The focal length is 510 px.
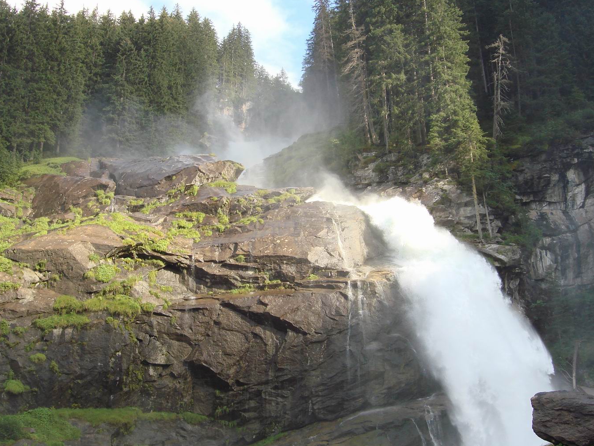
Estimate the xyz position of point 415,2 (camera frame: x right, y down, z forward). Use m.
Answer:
(8.85, -16.50, 38.84)

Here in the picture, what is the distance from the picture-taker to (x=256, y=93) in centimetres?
7096

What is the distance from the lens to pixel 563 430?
38.1 feet

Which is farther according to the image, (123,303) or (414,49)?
(414,49)

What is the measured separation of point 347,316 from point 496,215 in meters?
14.7

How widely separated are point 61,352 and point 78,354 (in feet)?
2.16

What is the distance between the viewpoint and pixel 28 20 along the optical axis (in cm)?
4556

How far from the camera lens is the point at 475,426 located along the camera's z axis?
2196 cm

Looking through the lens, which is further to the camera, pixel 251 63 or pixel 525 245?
pixel 251 63

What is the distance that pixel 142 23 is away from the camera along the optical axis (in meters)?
52.5

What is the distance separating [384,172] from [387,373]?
1652cm

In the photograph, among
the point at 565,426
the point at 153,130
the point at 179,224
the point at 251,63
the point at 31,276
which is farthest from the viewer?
the point at 251,63

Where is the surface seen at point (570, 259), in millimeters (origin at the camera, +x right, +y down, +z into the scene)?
(16493, 2241, 31692)

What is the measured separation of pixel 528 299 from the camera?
30008 mm

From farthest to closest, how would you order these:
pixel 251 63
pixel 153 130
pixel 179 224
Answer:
pixel 251 63 → pixel 153 130 → pixel 179 224

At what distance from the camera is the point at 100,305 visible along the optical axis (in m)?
21.0

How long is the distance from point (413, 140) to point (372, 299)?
17579mm

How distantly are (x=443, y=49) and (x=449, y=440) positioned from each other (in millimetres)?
24983

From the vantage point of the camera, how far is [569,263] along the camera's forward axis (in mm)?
31653

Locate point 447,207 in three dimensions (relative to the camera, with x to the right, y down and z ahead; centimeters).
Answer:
(914, -95, 3158)

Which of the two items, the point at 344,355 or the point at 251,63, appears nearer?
the point at 344,355

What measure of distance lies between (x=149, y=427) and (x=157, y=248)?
793 centimetres

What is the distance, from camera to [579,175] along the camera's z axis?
32.9m
